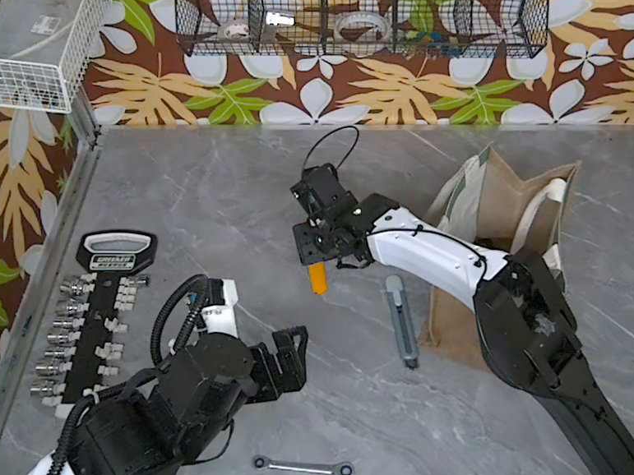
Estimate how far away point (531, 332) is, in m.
0.635
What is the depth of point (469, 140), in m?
1.218
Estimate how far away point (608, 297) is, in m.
0.998
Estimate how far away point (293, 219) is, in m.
1.094
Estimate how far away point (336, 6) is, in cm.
101.0
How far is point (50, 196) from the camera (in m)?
1.132
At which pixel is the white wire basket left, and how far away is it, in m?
(16, 27), 0.861 m
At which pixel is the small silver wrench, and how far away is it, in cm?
(341, 469), 82.1 cm
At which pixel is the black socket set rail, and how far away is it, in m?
(81, 338), 0.930 m
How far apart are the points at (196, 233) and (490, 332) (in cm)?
61.8
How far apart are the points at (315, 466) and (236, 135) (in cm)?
65.9
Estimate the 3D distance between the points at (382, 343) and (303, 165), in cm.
39.4
